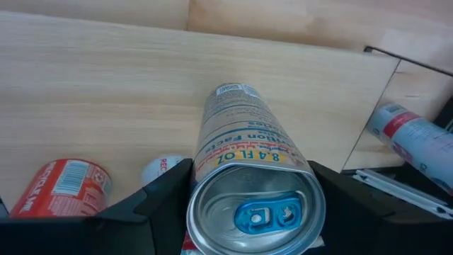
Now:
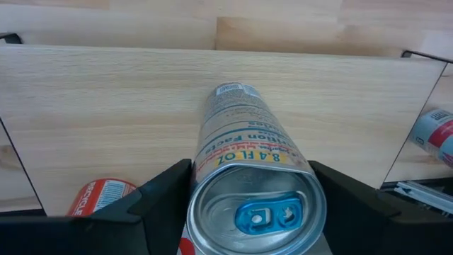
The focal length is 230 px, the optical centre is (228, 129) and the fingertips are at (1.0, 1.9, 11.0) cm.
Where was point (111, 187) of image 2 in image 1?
[74, 167]
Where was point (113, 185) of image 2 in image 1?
[76, 165]
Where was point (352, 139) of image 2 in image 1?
[315, 127]
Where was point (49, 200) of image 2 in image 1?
[3, 180]
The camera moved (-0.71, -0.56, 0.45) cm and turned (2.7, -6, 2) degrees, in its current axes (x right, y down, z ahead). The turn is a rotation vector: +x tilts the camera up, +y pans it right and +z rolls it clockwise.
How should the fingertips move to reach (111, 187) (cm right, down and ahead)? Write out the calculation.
Same point in image 1: (74, 167)
Lens distortion: small
Corrected for the turn = (74, 167) rotated by (-2.7, 6, -2) degrees = (107, 180)
Parallax in y = 180 - 187 = -7 px, too small to triangulate
Depth by eye: about 21.0 cm
Right of the camera = (x - centre x) * depth / focal length = (111 - 228) * 21.0 / 230 = -10.7 cm
Down from the camera = (y - centre y) * depth / focal length = (187 - 129) * 21.0 / 230 = 5.3 cm
From the fingertips = (right, down, depth) - fingertips = (-10.7, 5.3, 21.0) - (1.0, 1.9, 11.0) = (-11.7, 3.4, 10.0) cm
Between the fingers? no
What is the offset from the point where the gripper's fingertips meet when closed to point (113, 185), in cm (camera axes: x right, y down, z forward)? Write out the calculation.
Same point in image 1: (76, 165)
Lens distortion: small
Corrected for the turn = (76, 165) rotated by (-2.7, 6, -2) degrees = (109, 178)
Parallax in y = 178 - 185 = -7 px, too small to triangulate
Depth by eye: about 21.3 cm
Right of the camera = (x - centre x) * depth / focal length = (113 - 228) * 21.3 / 230 = -10.7 cm
Down from the camera = (y - centre y) * depth / focal length = (185 - 129) * 21.3 / 230 = 5.2 cm
From the fingertips = (right, down, depth) - fingertips = (-10.7, 5.2, 21.3) - (1.0, 1.9, 11.0) = (-11.7, 3.3, 10.3) cm
Between the fingers? no
